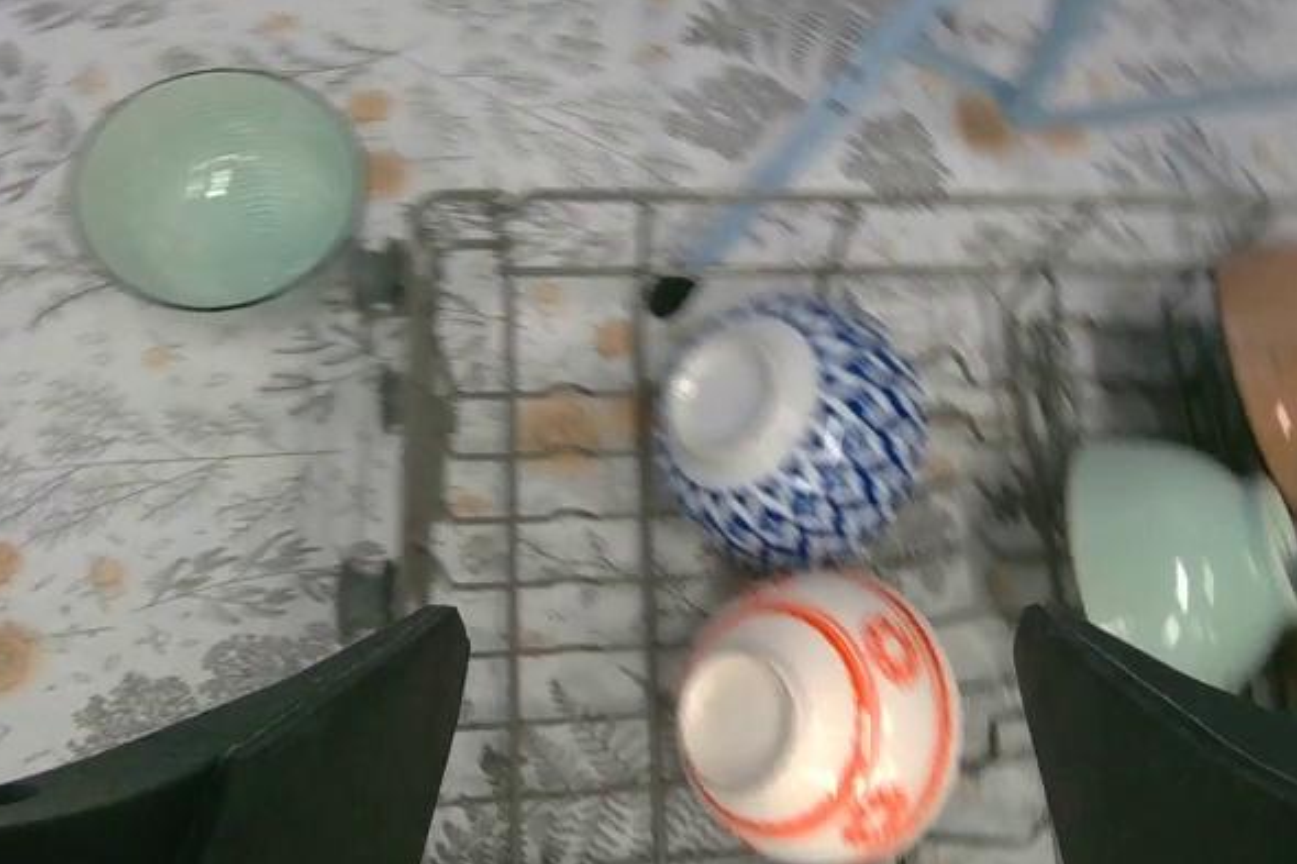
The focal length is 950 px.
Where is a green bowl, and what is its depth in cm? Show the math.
Pixel: (223, 165)
Edge pixels: (218, 71), (218, 308)
Apparent size = 308 - 71 = 237 px
Physical size ≈ 9.9 cm
Depth = focal length * physical size / apparent size = 950 * 9.9 / 237 = 39.7 cm
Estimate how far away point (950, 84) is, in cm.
51.6
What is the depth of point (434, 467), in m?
0.416
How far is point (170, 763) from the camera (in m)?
0.083
